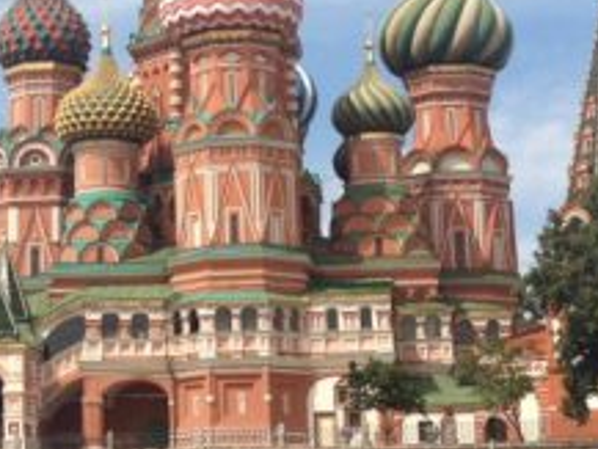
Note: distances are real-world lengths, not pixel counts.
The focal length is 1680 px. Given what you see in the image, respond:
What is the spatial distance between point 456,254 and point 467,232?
0.85 metres

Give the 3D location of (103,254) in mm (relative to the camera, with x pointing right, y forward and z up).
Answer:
(-6510, 56000, -1026)

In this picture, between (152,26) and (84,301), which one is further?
(152,26)

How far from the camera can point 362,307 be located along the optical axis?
52.6m

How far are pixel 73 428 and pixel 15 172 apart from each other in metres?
12.2

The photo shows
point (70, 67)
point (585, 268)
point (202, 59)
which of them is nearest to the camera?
point (585, 268)

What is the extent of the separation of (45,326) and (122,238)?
3907 mm

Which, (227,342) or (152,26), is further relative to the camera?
(152,26)

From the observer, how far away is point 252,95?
52864 mm

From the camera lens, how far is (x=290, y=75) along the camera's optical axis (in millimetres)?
58772

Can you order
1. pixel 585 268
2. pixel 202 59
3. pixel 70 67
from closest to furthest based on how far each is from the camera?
pixel 585 268, pixel 202 59, pixel 70 67

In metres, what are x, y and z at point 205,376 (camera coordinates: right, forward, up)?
(-2.83, 50.97, -4.56)

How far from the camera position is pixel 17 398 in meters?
52.6

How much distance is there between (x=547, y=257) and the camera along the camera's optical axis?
46.4 metres

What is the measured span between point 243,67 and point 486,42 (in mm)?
11132

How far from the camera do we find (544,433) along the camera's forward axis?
54216mm

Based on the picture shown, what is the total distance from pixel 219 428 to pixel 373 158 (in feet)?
45.9

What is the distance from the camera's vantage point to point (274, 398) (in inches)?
2005

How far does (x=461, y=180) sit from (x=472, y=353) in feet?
39.4

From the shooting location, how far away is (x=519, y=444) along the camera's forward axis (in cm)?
4285

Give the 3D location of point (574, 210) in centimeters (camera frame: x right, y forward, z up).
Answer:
(1282, 8105, 69)

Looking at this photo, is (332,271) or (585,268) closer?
(585,268)

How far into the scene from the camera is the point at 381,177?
198 ft
